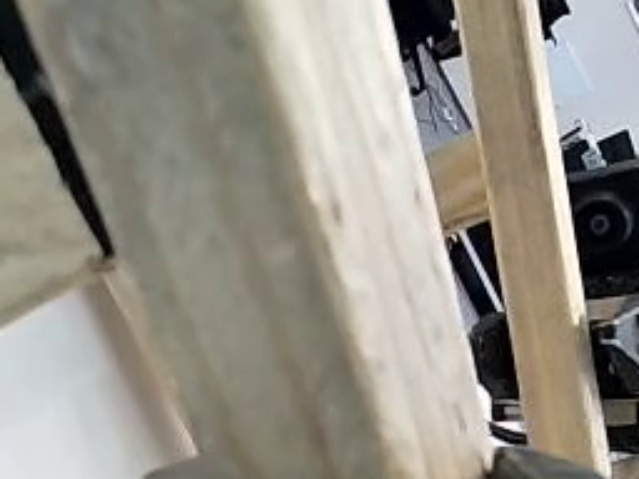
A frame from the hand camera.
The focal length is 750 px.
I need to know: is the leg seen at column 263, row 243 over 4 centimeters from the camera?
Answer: yep
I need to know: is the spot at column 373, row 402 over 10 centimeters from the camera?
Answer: nope
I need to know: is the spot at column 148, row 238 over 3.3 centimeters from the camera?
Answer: yep
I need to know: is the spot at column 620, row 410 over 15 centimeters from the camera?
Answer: yep
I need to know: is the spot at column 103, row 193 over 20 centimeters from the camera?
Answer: nope
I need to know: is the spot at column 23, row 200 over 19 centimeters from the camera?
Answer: nope
